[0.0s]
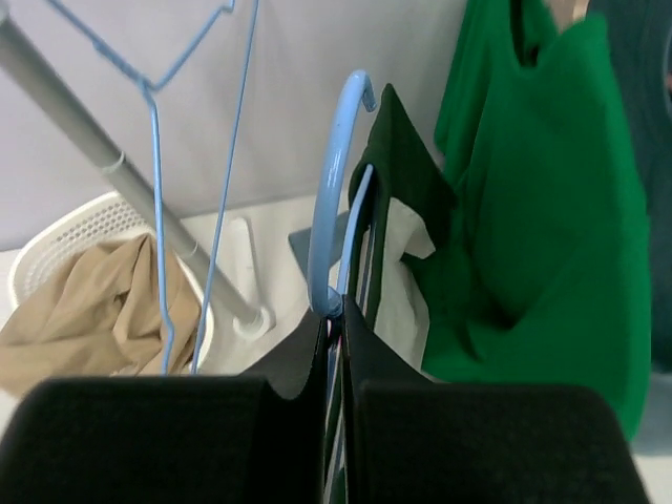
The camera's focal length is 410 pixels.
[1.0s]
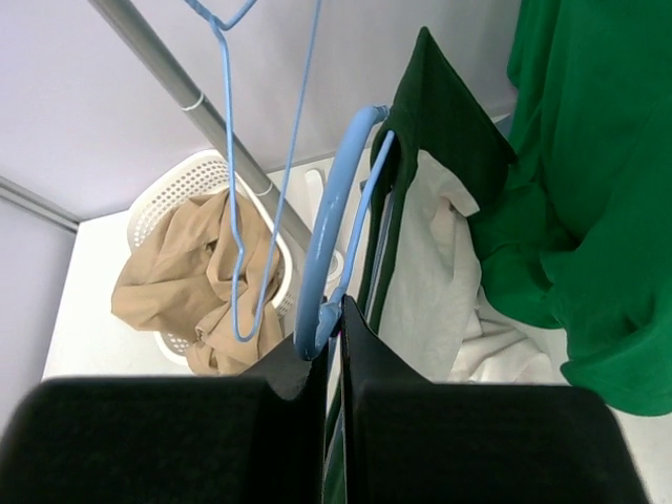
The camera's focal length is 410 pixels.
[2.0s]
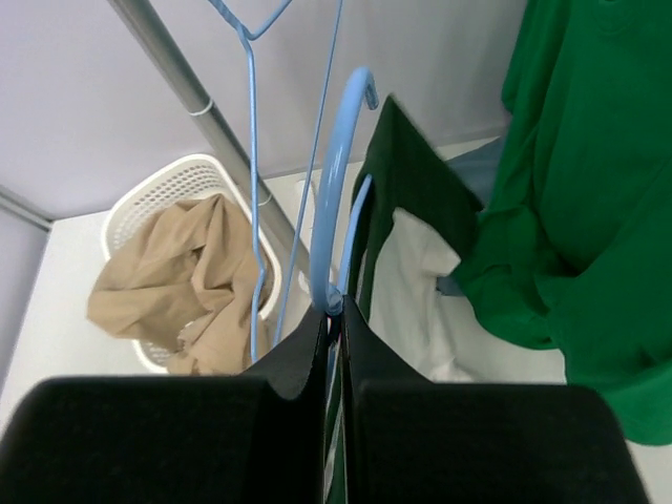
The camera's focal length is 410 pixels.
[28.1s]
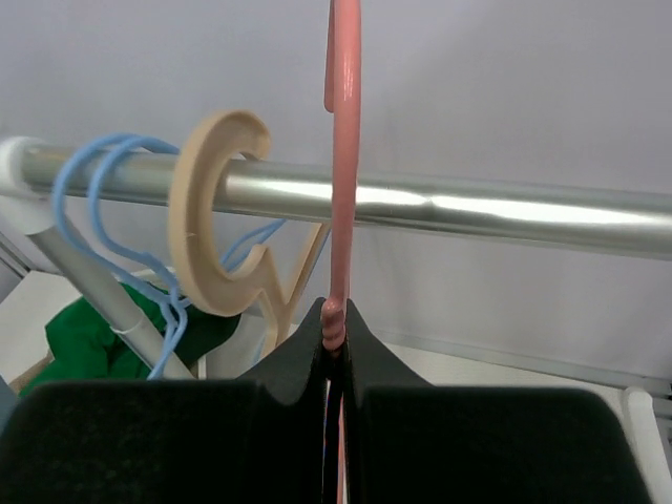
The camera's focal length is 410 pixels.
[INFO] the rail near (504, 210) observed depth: 12.0 centimetres.
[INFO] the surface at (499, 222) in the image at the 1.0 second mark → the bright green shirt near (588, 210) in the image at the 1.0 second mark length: 19.6 centimetres.
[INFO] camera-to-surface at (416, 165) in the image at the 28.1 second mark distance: 41.1 centimetres.
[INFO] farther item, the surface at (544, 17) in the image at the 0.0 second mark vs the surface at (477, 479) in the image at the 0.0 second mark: The surface at (544, 17) in the image at the 0.0 second mark.
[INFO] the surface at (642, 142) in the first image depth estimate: 35.4 centimetres.
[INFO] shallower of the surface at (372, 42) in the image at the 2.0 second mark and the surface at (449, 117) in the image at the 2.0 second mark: The surface at (372, 42) in the image at the 2.0 second mark.
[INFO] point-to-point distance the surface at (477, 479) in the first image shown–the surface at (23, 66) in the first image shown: 26.8 centimetres.
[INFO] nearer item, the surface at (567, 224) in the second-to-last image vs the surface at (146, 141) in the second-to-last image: The surface at (567, 224) in the second-to-last image.
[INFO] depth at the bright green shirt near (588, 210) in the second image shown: 34.2 centimetres.
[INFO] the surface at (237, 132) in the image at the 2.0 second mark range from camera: 66.8 centimetres.
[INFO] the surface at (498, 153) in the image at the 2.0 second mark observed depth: 64.2 centimetres.
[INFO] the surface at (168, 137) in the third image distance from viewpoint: 66.8 centimetres.
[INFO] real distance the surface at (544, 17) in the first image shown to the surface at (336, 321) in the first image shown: 29.1 centimetres.
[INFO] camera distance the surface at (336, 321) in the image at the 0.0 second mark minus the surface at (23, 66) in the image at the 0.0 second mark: -8.7 centimetres.
